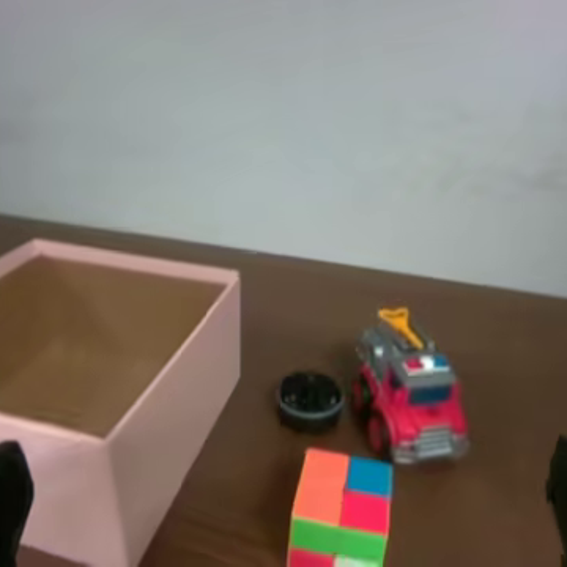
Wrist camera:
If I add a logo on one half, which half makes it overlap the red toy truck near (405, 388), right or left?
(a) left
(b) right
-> b
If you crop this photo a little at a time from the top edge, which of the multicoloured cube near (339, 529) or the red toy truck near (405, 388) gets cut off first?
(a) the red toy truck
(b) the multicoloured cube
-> a
